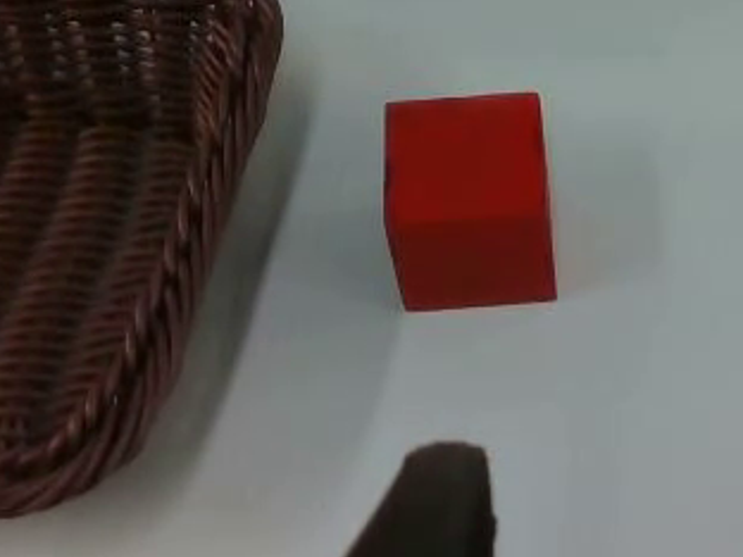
A grasp on the red cube requires a jaw opening of about 1.9 inches.
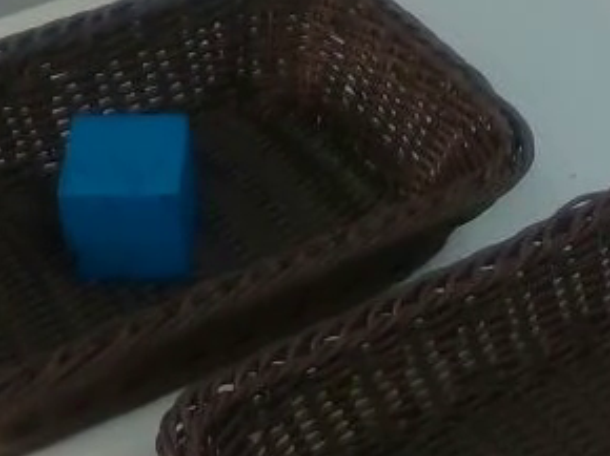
A grasp on the blue cube requires a jaw opening of about 2.1 inches.
